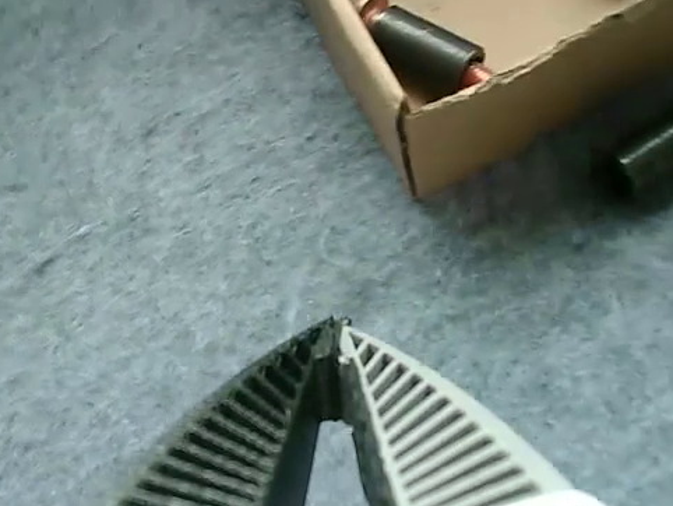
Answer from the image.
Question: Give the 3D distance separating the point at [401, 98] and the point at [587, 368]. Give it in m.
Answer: 0.088 metres

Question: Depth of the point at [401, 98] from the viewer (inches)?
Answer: 5.8 inches

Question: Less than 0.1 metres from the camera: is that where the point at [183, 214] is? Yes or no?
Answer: No

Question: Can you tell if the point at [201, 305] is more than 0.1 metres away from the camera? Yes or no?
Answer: Yes

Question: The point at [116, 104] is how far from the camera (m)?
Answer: 0.238 metres

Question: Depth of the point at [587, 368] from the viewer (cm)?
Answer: 16.8 centimetres

